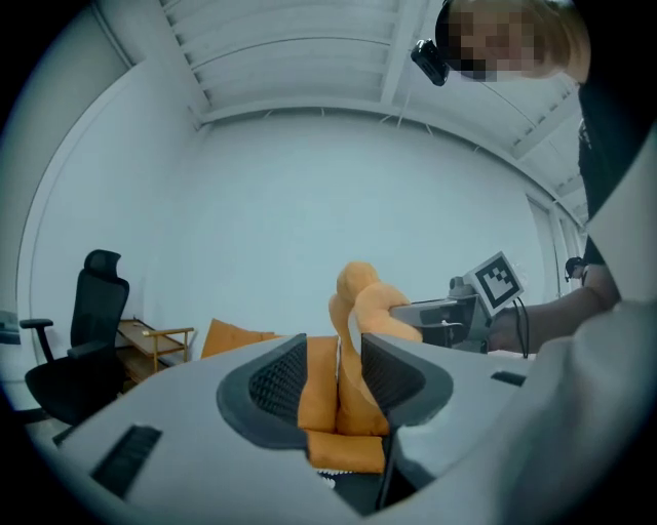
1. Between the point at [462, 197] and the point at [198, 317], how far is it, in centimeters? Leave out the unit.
215.1
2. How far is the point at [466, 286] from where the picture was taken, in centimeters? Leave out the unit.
16.6
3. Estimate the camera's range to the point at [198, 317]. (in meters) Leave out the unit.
0.792
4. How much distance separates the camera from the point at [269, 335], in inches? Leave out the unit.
28.0
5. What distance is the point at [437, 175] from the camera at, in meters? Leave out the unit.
1.047
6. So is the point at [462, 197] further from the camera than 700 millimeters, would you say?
Yes
